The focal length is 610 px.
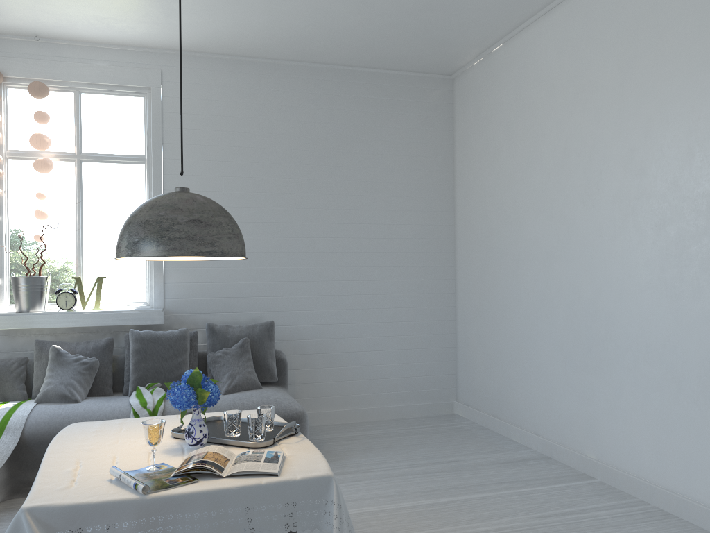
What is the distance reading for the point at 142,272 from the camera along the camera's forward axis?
5866 mm

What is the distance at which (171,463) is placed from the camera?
263 centimetres

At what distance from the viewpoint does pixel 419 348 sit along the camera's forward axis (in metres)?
6.61

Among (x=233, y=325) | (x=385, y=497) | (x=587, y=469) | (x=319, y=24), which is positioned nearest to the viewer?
(x=385, y=497)

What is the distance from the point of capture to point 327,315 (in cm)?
632

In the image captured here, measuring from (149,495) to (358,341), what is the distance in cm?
427

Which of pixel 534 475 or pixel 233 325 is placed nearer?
pixel 534 475

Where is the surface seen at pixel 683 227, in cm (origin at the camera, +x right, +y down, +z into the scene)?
(200, -31, 374)

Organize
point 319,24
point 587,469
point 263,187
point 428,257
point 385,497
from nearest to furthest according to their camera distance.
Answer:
1. point 385,497
2. point 587,469
3. point 319,24
4. point 263,187
5. point 428,257

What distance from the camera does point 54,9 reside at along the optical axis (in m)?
4.95

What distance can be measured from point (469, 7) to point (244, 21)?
1890 millimetres

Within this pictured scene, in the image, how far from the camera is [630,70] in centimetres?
415

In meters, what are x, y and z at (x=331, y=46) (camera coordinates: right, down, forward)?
(-0.22, -2.18, 5.82)

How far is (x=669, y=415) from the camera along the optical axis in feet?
12.7

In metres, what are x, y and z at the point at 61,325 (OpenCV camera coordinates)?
(-2.54, 0.41, 5.33)

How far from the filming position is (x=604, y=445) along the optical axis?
175 inches

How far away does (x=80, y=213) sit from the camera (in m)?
5.69

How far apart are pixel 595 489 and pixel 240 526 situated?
2.93 meters

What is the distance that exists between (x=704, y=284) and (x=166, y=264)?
4.46m

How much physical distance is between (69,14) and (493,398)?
199 inches

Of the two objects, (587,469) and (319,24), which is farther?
(319,24)

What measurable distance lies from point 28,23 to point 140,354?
2.96 m

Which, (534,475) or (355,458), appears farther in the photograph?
(355,458)
